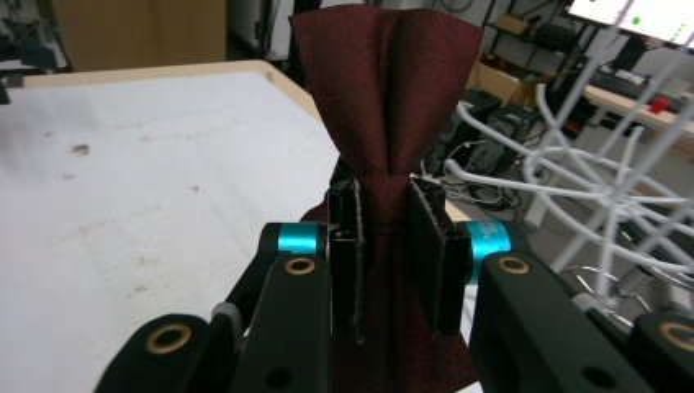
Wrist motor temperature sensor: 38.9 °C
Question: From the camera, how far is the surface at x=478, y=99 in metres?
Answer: 1.742

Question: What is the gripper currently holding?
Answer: A dark red bow tie

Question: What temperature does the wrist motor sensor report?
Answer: 38.9 °C

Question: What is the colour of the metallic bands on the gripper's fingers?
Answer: Bright blue

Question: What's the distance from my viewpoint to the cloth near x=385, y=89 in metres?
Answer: 0.105

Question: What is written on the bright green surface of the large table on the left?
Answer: The table's surface is white, not green, and no writing is visible on it.

